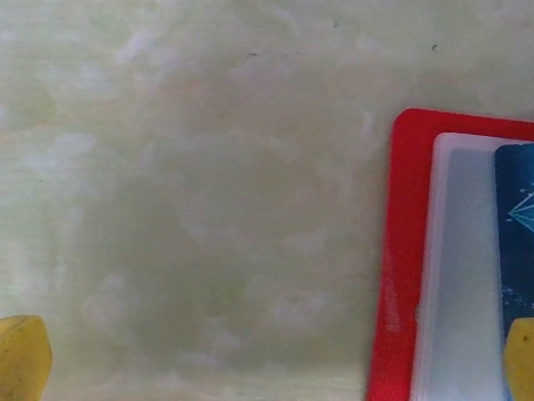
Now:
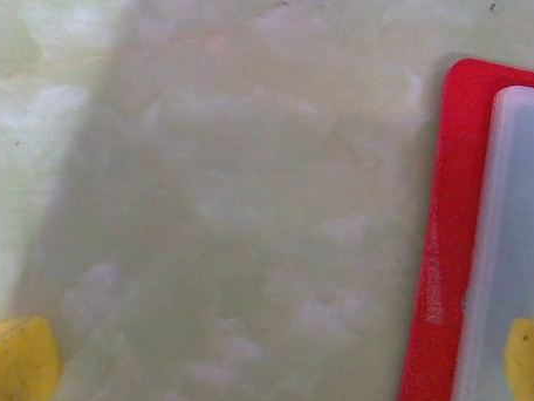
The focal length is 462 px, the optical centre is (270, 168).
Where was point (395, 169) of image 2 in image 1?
[350, 190]
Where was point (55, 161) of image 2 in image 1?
[72, 194]
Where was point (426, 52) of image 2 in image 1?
[376, 89]
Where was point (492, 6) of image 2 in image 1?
[434, 47]
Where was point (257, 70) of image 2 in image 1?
[232, 113]
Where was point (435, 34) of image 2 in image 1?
[383, 74]
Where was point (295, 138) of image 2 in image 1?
[266, 168]
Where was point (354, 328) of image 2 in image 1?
[318, 322]
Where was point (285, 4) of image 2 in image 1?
[254, 55]
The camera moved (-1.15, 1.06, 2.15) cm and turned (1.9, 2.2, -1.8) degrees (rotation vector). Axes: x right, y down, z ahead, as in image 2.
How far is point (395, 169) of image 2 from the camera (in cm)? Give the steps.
Match in image 1: (350, 190)
Lens distortion: small
Without the rotation = (350, 190) rotated by (-1.9, -2.2, 1.8) degrees = (331, 207)
Shift in x = 331 − 395 = -64 px
Pixels from centre = 331 − 270 = 61 px
Depth = (focal length × move right − pixels from centre × move ahead) ÷ shift = (462 × (-1.15) − 61 × 2.15) ÷ (-64) = (-531.3 − 131.15) ÷ (-64) = -662.45 ÷ (-64) = 10.4 cm
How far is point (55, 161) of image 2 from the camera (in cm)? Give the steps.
Match in image 1: (72, 194)
Lens distortion: small
Without the rotation = (72, 194) rotated by (-1.9, -2.2, 1.8) degrees = (49, 203)
Shift in y = 203 − 161 = 42 px
Pixels from centre = 203 − 168 = 35 px
Depth = (focal length × move down − pixels from centre × move ahead) ÷ shift = (462 × 1.06 − 35 × 2.15) ÷ 42 = (489.72 − 75.25) ÷ 42 = 414.47 ÷ 42 = 9.9 cm
